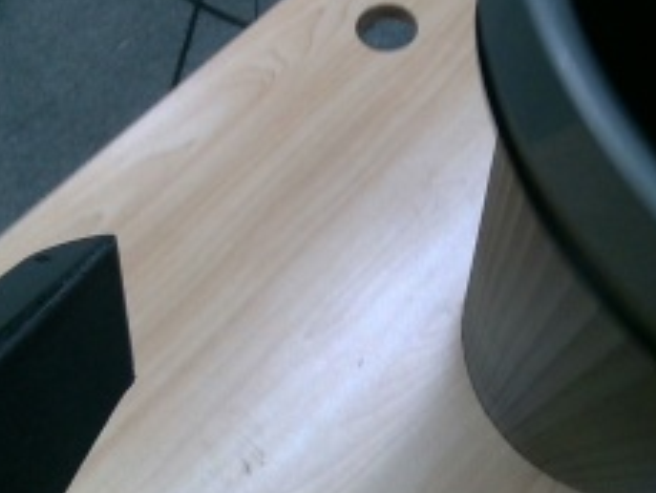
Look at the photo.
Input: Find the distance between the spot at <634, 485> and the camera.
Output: About 24.8 centimetres.
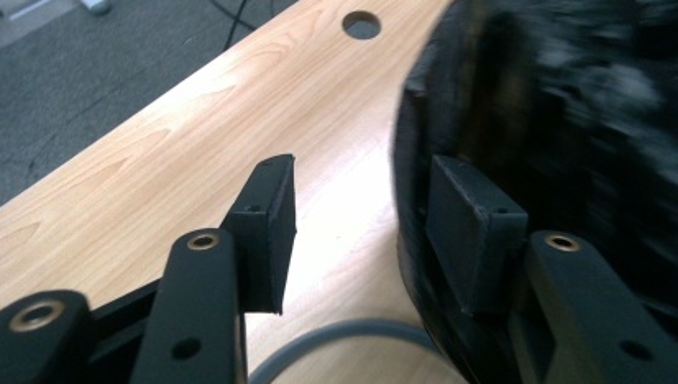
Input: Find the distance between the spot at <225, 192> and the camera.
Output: About 34.7 centimetres.
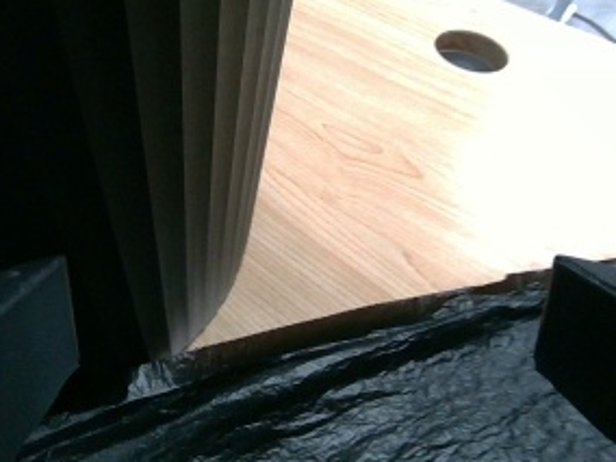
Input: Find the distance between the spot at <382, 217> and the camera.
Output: About 23.4 centimetres.
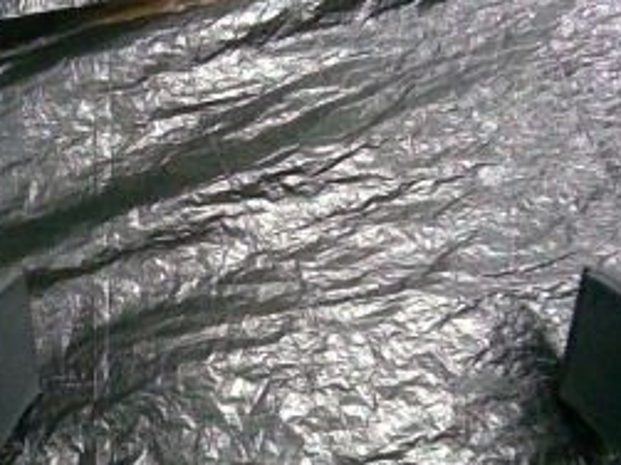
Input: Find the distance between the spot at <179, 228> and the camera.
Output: About 10.8 centimetres.
